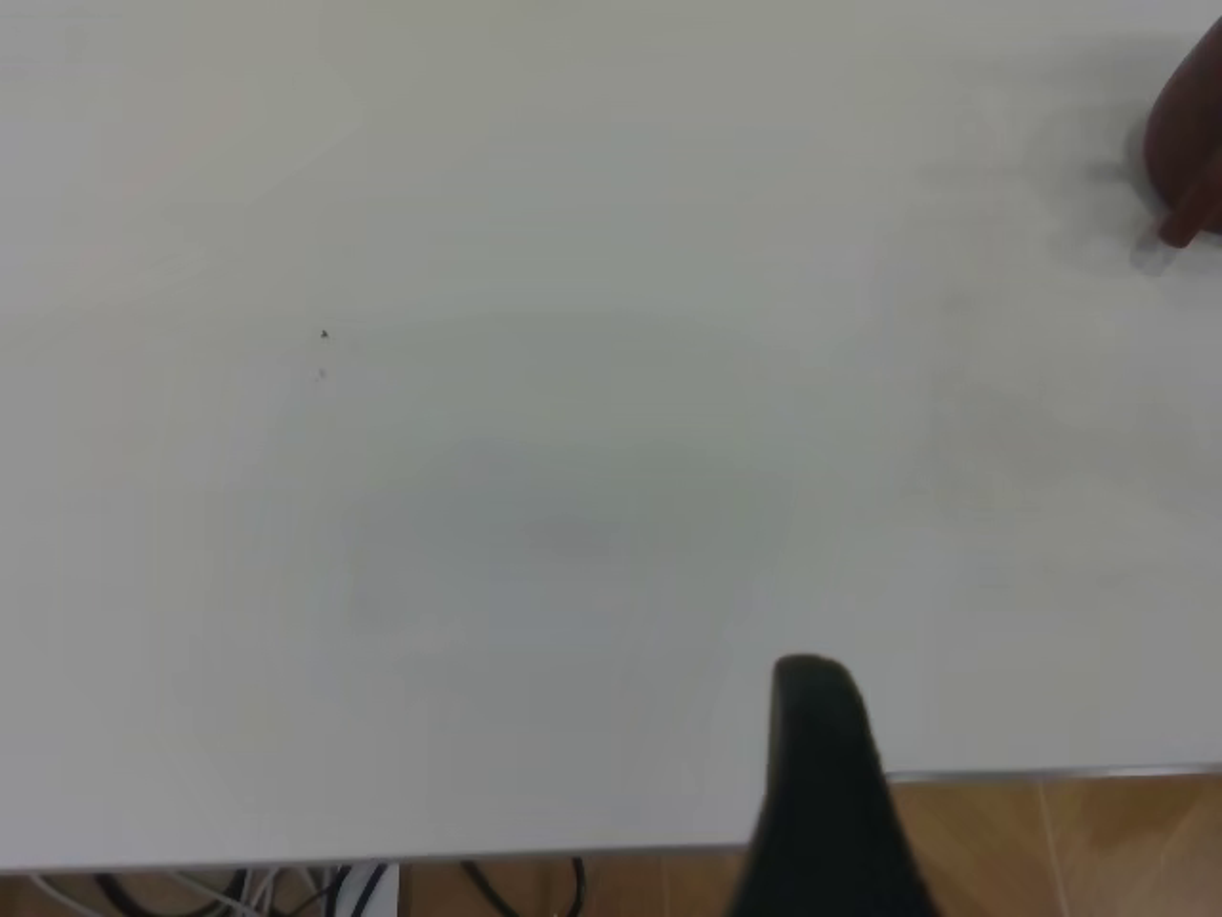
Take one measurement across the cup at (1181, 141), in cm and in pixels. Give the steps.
True span ≈ 8.1 cm
Opposite edges: (1181, 63), (1181, 247)
Apparent span = 247 - 63 = 184 px
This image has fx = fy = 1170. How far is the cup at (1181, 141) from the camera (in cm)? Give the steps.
Depth = focal length * true span / apparent span = 1170 * 8.1 / 184 = 51.5 cm
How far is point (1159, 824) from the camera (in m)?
1.360
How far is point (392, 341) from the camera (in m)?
0.541
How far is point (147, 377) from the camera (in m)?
0.535
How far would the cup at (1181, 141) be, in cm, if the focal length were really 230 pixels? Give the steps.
Depth = focal length * true span / apparent span = 230 * 8.1 / 184 = 10.1 cm
